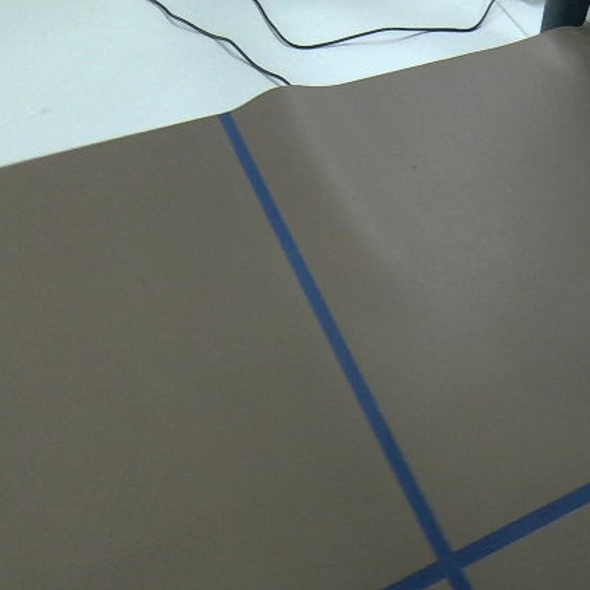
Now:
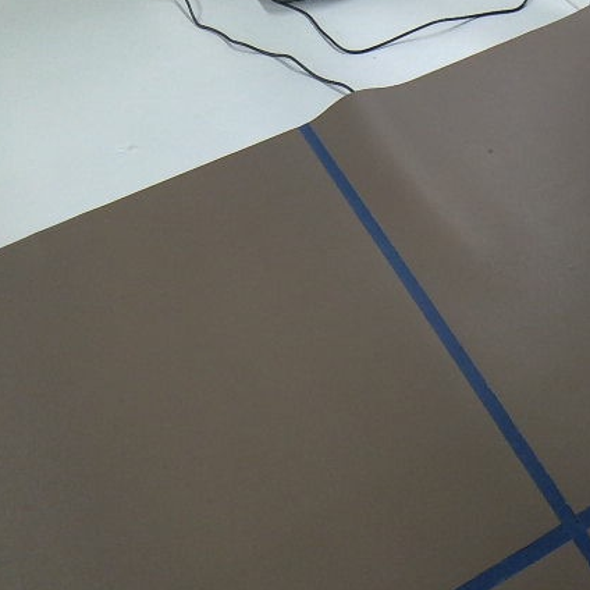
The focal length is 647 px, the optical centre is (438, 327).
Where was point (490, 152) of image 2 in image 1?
[417, 167]
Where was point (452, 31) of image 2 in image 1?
[402, 41]
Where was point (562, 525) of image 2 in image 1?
[438, 562]
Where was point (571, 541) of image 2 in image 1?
[445, 580]
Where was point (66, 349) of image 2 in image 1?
out of view
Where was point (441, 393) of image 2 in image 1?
[331, 410]
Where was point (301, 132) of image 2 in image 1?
[219, 120]
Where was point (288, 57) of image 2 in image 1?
[228, 41]
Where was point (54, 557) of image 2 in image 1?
out of view
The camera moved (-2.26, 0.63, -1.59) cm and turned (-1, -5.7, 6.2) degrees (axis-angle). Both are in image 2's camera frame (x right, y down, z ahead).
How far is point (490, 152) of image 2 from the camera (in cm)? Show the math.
In image 1: (417, 167)
Lens distortion: small
Without the rotation = (417, 167) rotated by (1, 5.7, -6.2) degrees = (463, 155)
Disparity in x = 463 - 490 = -27 px
Pixels from centre = 463 - 438 = 25 px
Depth = (focal length · move right - pixels from centre · move ahead) / disparity = (647 · (-2.26) - 25 · (-1.59)) / (-27) = (-1462.22 - (-39.75)) / (-27) = -1422.47 / (-27) = 52.7 cm
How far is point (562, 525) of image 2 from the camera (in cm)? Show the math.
In image 1: (438, 562)
Lens distortion: small
Without the rotation = (438, 562) rotated by (1, 5.7, -6.2) degrees = (527, 546)
Disparity in x = 527 - 562 = -35 px
Pixels from centre = 527 - 438 = 89 px
Depth = (focal length · move right - pixels from centre · move ahead) / disparity = (647 · (-2.26) - 89 · (-1.59)) / (-35) = (-1462.22 - (-141.51)) / (-35) = -1320.71 / (-35) = 37.7 cm
